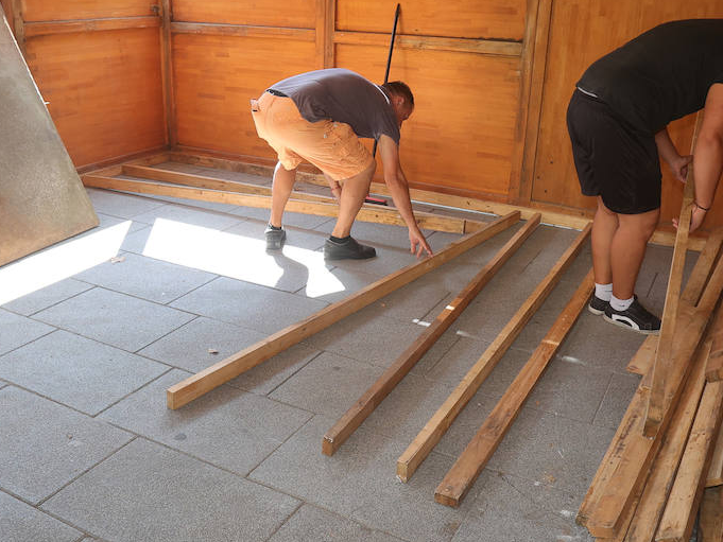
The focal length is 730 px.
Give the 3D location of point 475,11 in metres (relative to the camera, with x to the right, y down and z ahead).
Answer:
(0.74, -1.74, 4.84)

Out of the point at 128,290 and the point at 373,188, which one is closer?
the point at 128,290

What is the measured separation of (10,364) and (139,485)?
1.00 m

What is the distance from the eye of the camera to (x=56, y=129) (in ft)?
15.4

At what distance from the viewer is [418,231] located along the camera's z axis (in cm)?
377

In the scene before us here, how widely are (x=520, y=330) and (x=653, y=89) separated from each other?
1167 millimetres

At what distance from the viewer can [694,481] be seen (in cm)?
223

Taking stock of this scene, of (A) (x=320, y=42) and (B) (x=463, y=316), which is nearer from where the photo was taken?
(B) (x=463, y=316)

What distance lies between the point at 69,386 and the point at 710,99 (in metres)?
2.83

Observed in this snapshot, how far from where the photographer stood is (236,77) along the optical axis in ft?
19.2

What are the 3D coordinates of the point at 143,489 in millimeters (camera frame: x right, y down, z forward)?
(-678, 673, 2250)

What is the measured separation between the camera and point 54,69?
5102 millimetres

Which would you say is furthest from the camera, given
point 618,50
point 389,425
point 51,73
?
point 51,73

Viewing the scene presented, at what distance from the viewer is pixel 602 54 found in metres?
4.61

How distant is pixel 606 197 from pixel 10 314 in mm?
2777

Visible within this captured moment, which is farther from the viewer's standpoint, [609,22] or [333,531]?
[609,22]

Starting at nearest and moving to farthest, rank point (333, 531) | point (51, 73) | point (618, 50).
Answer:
point (333, 531), point (618, 50), point (51, 73)

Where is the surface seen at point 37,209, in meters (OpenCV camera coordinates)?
(-1.90, -0.36, 4.08)

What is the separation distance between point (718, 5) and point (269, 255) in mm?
2881

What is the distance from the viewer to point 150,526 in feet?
6.91

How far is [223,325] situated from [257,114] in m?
1.26

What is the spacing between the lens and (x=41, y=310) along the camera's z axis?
3350mm

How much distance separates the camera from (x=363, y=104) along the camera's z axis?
373cm
